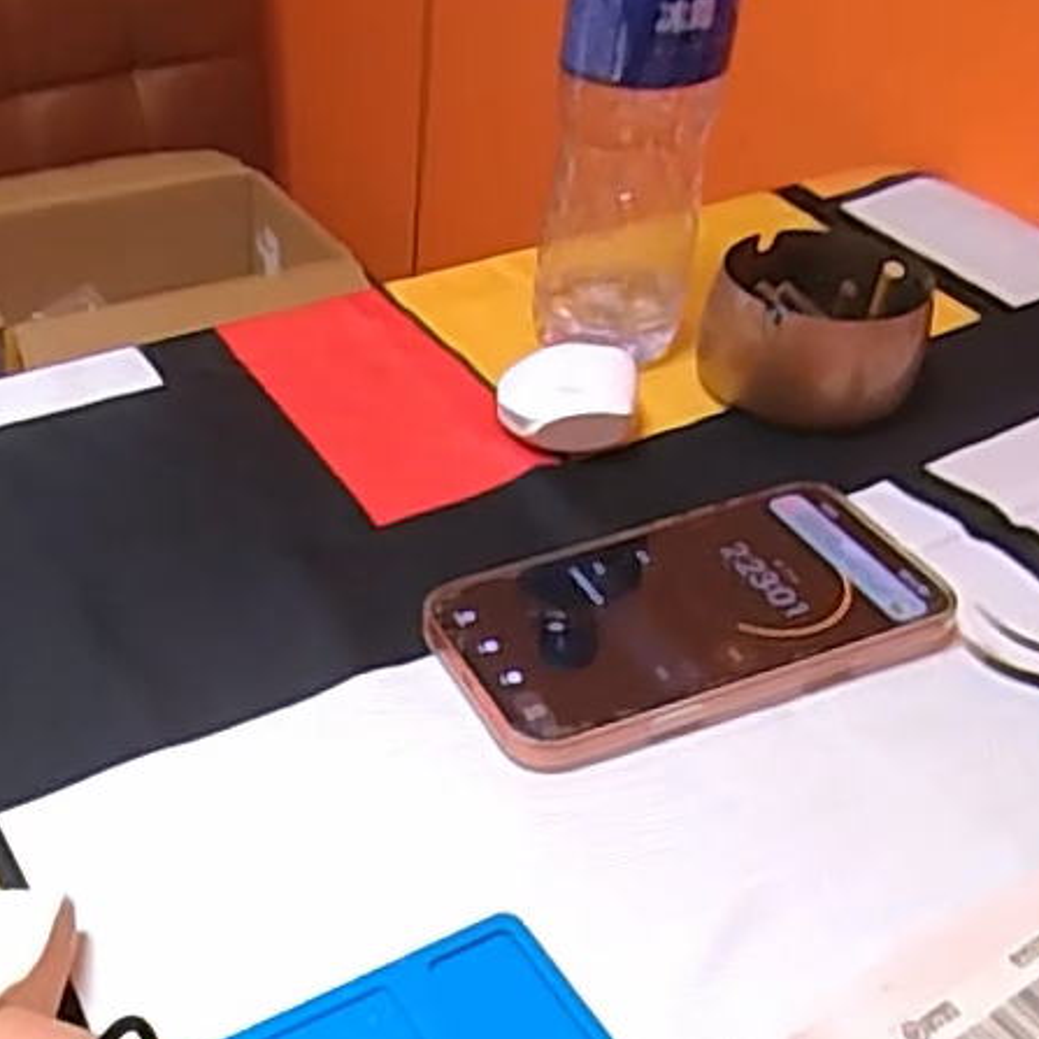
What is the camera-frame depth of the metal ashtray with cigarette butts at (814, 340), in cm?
55.1
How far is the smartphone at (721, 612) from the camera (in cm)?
43.6
